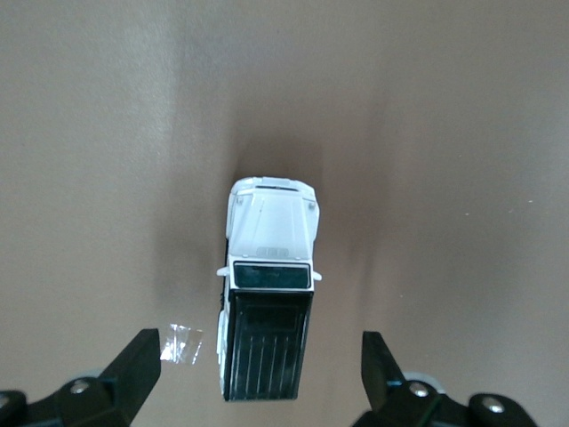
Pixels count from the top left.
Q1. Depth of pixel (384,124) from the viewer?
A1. ~20.7 centimeters.

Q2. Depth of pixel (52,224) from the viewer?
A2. ~19.8 centimeters.

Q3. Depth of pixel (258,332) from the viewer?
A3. ~17.8 centimeters.

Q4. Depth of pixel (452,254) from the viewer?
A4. ~24.1 centimeters.

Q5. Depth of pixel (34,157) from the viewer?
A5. ~18.5 centimeters.

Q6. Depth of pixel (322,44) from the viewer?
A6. ~18.8 centimeters.

